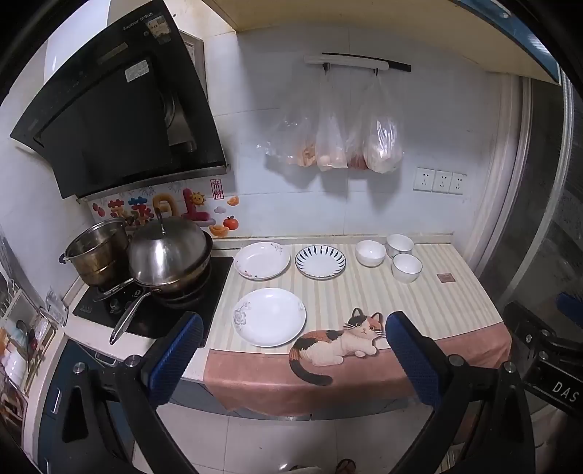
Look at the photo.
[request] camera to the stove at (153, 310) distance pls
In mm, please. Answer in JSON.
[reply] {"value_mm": 615}
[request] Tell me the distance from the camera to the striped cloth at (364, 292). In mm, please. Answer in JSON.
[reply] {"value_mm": 672}
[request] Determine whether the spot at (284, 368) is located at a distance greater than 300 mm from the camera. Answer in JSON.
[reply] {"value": true}
